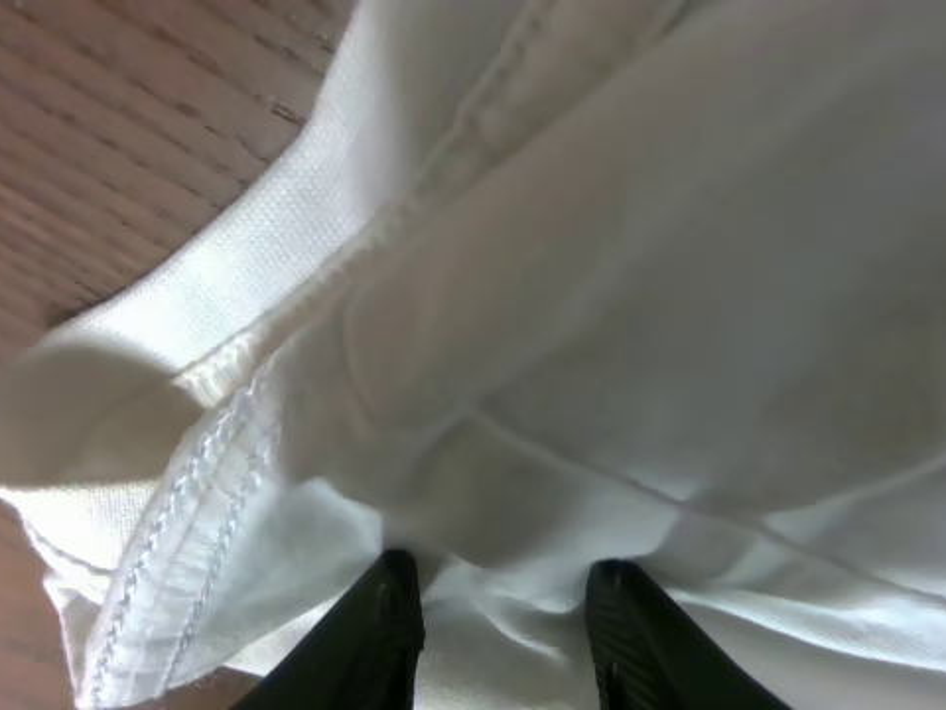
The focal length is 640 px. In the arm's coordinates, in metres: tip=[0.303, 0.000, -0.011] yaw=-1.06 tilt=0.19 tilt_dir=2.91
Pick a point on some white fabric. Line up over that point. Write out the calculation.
White fabric: pixel (704, 334)
Going straight down, the gripper lands at: (500, 582)
Offset right in the picture ≈ 0.023 m
Offset up in the picture ≈ 0.045 m
Picture right, in the arm's axes = (cos(yaw), sin(yaw)) = (cos(-1.06), sin(-1.06)) = (0.489, -0.872)
Picture up, in the arm's axes = (-sin(yaw), cos(yaw)) = (0.872, 0.489)
Move = offset right * picture right + offset up * picture up = 0.023 * (0.489, -0.872) + 0.045 * (0.872, 0.489) = (0.050, 0.002) m
New position = tip + move = (0.303, 0.000) + (0.050, 0.002) = (0.353, 0.002) m
Distance to move = sqrt(0.050^2 + 0.002^2) = 0.050 m
Lined up before the move (within 0.02 m)? 0.050 >= 0.02, so no
